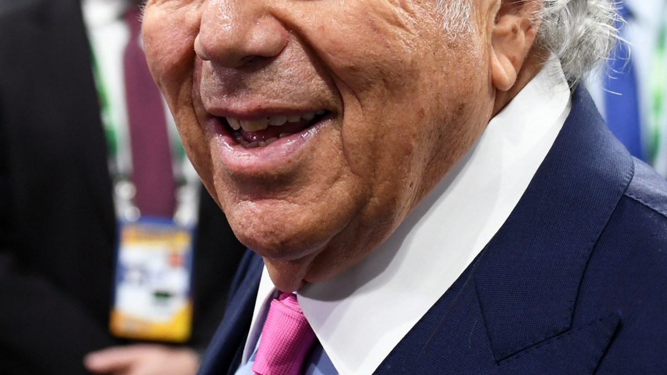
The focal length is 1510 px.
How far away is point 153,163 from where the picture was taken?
10.2 ft

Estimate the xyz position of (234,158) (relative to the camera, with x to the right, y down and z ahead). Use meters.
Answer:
(-0.10, -0.03, 1.55)

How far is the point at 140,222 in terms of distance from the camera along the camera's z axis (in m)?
3.07

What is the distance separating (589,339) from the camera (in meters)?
1.39

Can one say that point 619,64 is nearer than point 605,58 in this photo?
No

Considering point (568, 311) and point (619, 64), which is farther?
point (619, 64)

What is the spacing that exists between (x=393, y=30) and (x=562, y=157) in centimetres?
22

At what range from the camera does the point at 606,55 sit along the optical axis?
69.0 inches

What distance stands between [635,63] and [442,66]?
6.79 feet

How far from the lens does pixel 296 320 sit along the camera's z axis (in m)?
1.65

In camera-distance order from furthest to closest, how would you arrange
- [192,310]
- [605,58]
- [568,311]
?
[192,310] → [605,58] → [568,311]

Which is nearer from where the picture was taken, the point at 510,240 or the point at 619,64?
the point at 510,240

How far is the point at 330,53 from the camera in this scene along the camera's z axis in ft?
4.85

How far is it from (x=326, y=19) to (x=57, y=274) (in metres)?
1.79

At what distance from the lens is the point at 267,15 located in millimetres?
1492

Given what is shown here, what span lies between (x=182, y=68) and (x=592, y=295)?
0.50 m

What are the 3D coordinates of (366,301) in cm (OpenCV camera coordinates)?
(3, 12, 157)

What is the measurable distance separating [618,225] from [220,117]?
432 mm

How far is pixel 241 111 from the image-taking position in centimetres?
152

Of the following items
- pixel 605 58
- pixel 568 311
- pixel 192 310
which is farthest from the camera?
pixel 192 310

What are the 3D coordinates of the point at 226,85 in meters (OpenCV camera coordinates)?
(-0.11, -0.10, 1.53)

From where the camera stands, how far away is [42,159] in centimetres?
308

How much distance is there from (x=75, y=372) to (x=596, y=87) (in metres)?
1.16
